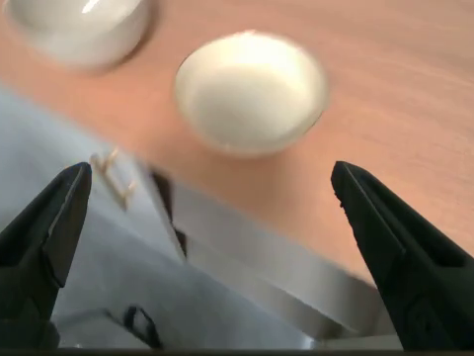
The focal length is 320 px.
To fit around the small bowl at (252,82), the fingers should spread 13.7 centimeters.
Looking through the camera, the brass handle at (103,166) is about 44.2 centimeters away.
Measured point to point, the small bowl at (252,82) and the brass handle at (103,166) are 22.7 centimeters apart.
